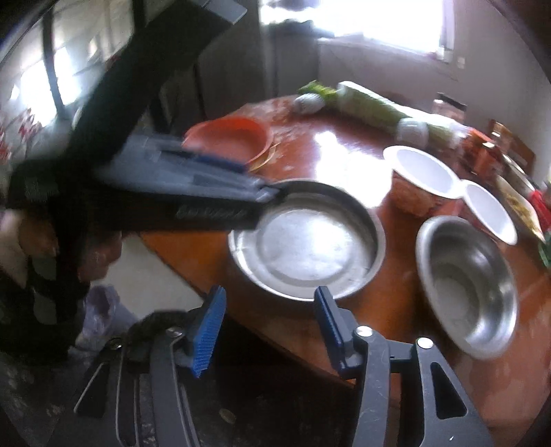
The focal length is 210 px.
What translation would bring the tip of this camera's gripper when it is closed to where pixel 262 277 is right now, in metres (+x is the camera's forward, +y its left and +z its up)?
(0.040, 0.009, 0.002)

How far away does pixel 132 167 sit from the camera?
65 mm

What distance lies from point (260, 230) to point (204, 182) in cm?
11.8

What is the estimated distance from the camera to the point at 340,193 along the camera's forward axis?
8.23 inches

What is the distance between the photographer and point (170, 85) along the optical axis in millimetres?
1052

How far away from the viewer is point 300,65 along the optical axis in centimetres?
91.0

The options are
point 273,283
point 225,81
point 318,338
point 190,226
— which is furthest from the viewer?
point 225,81

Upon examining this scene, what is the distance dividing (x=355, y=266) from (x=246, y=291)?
0.312ft

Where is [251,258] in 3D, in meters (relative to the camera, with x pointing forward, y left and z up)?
(0.181, 0.017, -0.020)

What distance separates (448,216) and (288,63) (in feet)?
3.581

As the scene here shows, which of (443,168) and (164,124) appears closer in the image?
(443,168)

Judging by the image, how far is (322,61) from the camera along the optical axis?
3.427 feet

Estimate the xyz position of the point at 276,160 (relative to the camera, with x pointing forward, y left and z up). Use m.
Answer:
(0.302, -0.007, 0.112)

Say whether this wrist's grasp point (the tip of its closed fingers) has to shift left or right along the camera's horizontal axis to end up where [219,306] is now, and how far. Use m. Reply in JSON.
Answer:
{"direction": "left", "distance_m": 0.028}

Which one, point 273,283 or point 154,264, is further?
point 154,264

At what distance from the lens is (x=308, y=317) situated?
15.7cm

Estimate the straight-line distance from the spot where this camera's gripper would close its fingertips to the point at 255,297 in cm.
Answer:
4.5

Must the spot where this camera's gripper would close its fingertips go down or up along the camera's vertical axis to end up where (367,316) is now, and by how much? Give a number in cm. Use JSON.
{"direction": "down", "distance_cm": 3.0}

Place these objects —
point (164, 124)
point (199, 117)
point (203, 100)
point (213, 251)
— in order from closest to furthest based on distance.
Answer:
point (213, 251) → point (203, 100) → point (199, 117) → point (164, 124)

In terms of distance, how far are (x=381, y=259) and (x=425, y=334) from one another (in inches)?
3.27

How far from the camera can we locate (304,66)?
946mm

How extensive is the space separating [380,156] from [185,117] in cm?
138.1

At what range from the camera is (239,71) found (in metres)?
0.791

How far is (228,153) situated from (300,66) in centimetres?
106.2

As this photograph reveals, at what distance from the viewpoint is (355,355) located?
6.6 centimetres

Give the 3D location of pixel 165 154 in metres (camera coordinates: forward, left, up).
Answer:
(0.125, 0.073, 0.056)

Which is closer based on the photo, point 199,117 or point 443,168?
point 443,168
